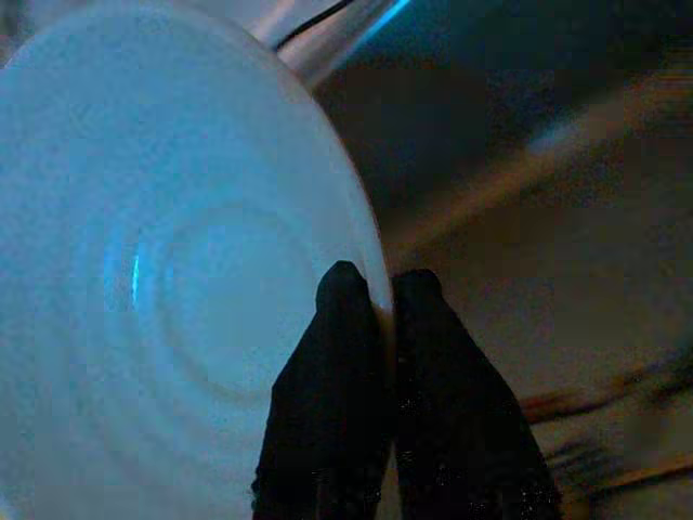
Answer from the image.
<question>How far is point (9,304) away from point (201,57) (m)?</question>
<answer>0.117 m</answer>
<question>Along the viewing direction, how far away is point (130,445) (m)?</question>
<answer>0.149 m</answer>
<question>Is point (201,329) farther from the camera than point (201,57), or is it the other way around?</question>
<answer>point (201,329)</answer>
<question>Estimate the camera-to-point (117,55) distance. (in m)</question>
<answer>0.116 m</answer>
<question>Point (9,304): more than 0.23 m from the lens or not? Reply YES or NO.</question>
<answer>NO</answer>
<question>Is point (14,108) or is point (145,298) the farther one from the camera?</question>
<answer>point (145,298)</answer>
